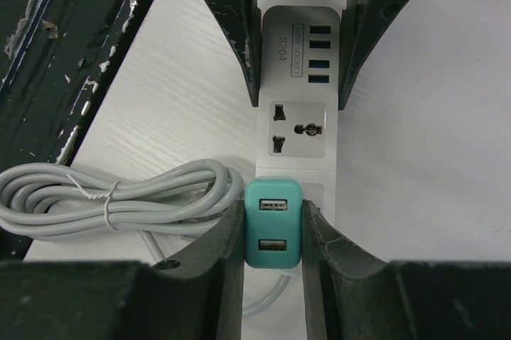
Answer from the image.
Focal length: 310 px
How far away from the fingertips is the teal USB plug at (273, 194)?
Around 0.018 meters to the teal USB plug at (273, 194).
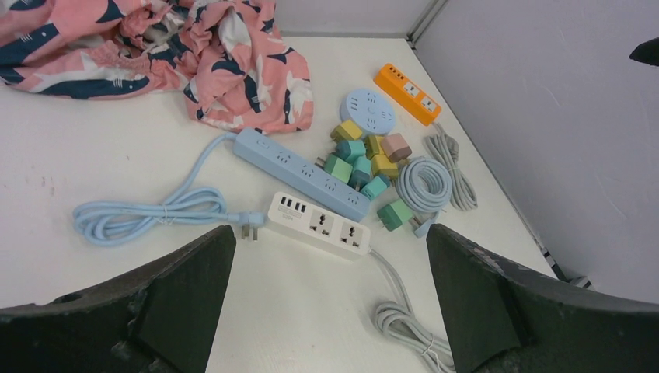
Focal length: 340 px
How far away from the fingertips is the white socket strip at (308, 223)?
Around 0.334 meters to the white socket strip at (308, 223).
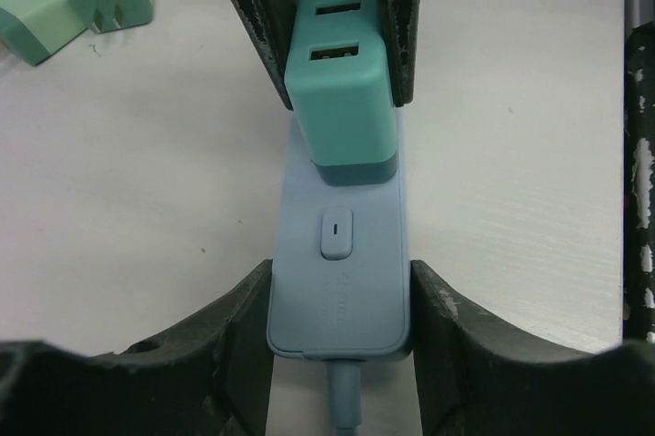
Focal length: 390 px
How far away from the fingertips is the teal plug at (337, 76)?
Around 0.077 meters to the teal plug at (337, 76).
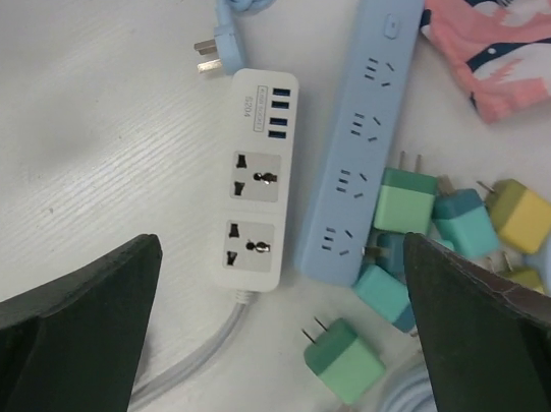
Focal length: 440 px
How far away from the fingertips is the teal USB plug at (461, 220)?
Around 0.198 meters to the teal USB plug at (461, 220).
